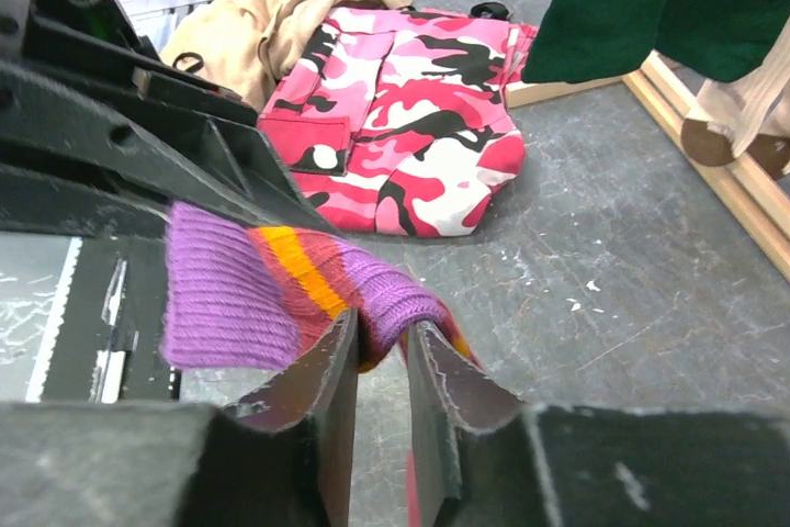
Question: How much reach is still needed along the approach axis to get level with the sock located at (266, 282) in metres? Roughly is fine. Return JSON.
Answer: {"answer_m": 0.01}

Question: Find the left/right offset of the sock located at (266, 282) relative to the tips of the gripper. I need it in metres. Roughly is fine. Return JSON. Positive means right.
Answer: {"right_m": -0.04}

